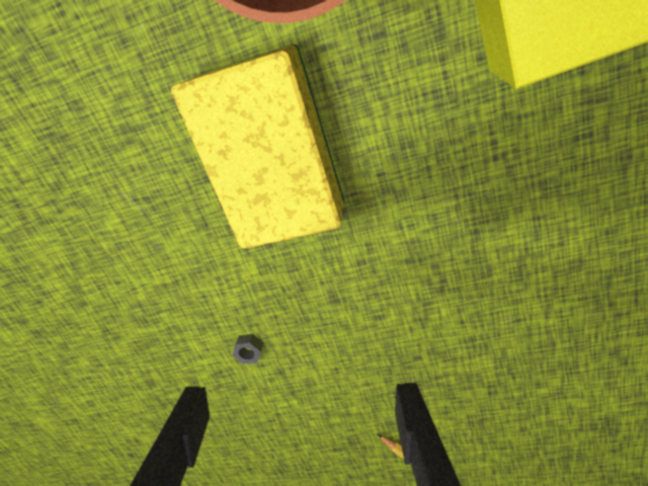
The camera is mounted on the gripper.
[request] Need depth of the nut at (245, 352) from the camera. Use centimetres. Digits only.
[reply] 32.8
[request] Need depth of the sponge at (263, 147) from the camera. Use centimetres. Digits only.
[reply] 21.4
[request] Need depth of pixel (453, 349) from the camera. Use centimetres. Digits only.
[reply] 31.2
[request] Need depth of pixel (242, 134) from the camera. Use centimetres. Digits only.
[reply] 21.2
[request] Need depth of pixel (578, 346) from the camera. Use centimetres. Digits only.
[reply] 29.9
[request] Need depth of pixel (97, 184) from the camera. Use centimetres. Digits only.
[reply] 27.4
